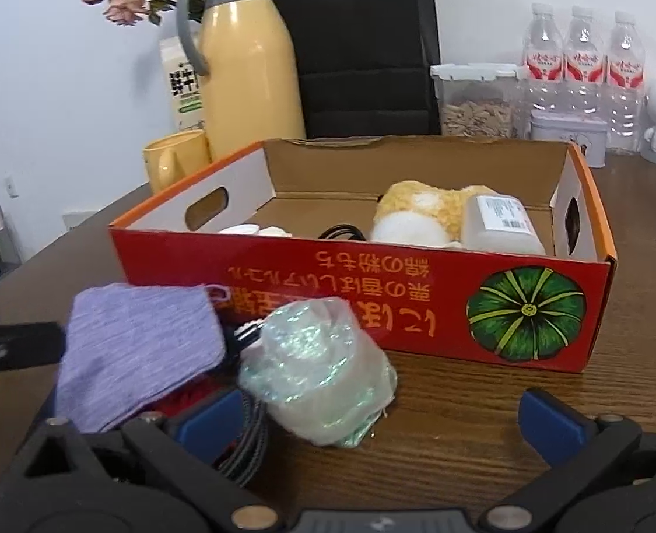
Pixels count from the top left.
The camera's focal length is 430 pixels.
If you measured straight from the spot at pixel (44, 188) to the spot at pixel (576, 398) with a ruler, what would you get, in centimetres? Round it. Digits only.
160
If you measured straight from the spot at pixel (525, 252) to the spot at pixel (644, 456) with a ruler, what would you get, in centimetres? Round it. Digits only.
14
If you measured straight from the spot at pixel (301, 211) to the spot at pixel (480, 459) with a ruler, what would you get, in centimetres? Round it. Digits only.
33
